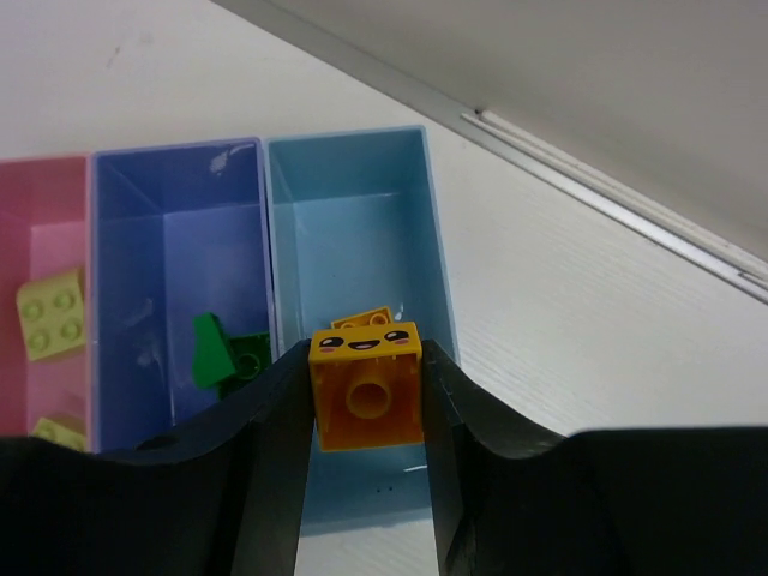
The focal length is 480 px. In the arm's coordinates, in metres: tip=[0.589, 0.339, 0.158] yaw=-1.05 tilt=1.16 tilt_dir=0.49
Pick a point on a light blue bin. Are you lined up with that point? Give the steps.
Light blue bin: pixel (355, 246)
Where the gripper would land if lowered straight down: (369, 352)
Gap right in the picture ~ -0.005 m
Gap up in the picture ~ 0.078 m
Picture right, in the arm's axes = (cos(yaw), sin(yaw)) = (cos(-1.05), sin(-1.05)) = (0.498, -0.867)
Picture up, in the arm's axes = (-sin(yaw), cos(yaw)) = (0.867, 0.498)
Move = gap right * picture right + gap up * picture up = -0.005 * (0.498, -0.867) + 0.078 * (0.867, 0.498) = (0.065, 0.043) m
Goal = tip + move = (0.589, 0.339) + (0.065, 0.043) = (0.654, 0.382) m
Length of the move = sqrt(0.065**2 + 0.043**2) = 0.078 m
Lined up (within 0.02 m)? 0.078 >= 0.02, so no
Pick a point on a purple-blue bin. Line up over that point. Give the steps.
Purple-blue bin: pixel (180, 245)
Where the gripper would land if lowered straight down: (369, 352)
Gap right in the picture ~ -0.104 m
Gap up in the picture ~ 0.077 m
Picture right, in the arm's axes = (cos(yaw), sin(yaw)) = (cos(-1.05), sin(-1.05)) = (0.498, -0.867)
Picture up, in the arm's axes = (-sin(yaw), cos(yaw)) = (0.867, 0.498)
Move = gap right * picture right + gap up * picture up = -0.104 * (0.498, -0.867) + 0.077 * (0.867, 0.498) = (0.015, 0.129) m
Goal = tip + move = (0.589, 0.339) + (0.015, 0.129) = (0.604, 0.468) m
Length of the move = sqrt(0.015**2 + 0.129**2) = 0.130 m
Lined up already (within 0.02 m)? 0.130 >= 0.02, so no
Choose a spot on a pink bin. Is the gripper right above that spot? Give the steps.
Pink bin: pixel (43, 231)
Where the gripper would land if lowered straight down: (369, 352)
Gap right in the picture ~ -0.182 m
Gap up in the picture ~ 0.085 m
Picture right, in the arm's axes = (cos(yaw), sin(yaw)) = (cos(-1.05), sin(-1.05)) = (0.498, -0.867)
Picture up, in the arm's axes = (-sin(yaw), cos(yaw)) = (0.867, 0.498)
Move = gap right * picture right + gap up * picture up = -0.182 * (0.498, -0.867) + 0.085 * (0.867, 0.498) = (-0.017, 0.200) m
Goal = tip + move = (0.589, 0.339) + (-0.017, 0.200) = (0.572, 0.539) m
Length of the move = sqrt((-0.017)**2 + 0.200**2) = 0.201 m
Lined up (within 0.02 m)? 0.201 >= 0.02, so no
